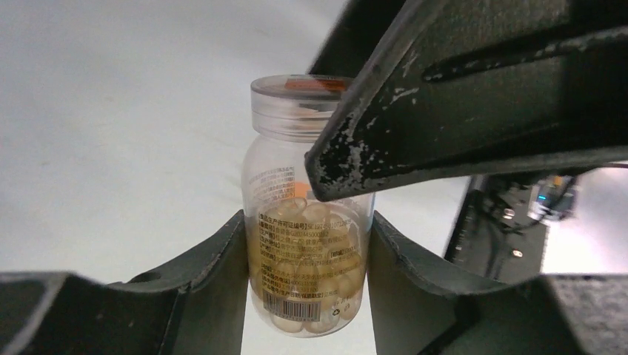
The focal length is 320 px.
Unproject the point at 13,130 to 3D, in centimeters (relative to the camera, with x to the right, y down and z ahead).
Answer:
(-34.4, -5.4, 35.9)

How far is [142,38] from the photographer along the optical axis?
447 mm

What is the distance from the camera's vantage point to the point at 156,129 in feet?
1.297

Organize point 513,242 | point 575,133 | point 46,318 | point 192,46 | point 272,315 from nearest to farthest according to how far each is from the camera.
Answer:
point 46,318
point 575,133
point 272,315
point 513,242
point 192,46

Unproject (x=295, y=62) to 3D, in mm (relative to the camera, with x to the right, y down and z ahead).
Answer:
(-32, -177, 488)

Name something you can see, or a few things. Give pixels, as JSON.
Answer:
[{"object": "pale see-through vial", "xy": [307, 244]}]

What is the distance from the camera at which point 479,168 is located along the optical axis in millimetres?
71

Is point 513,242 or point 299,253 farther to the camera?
point 513,242

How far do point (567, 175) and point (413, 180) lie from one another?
54.2 cm

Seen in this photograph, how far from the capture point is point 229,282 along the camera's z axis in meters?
0.091

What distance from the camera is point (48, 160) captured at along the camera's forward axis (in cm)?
35.3

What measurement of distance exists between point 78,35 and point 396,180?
531 mm

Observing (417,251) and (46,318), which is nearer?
(46,318)

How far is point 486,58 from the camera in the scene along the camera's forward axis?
0.060 m

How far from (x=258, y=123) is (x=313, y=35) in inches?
18.52

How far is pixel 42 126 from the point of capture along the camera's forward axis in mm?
367

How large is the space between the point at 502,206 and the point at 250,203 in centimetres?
44.0

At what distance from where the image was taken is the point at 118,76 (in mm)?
415
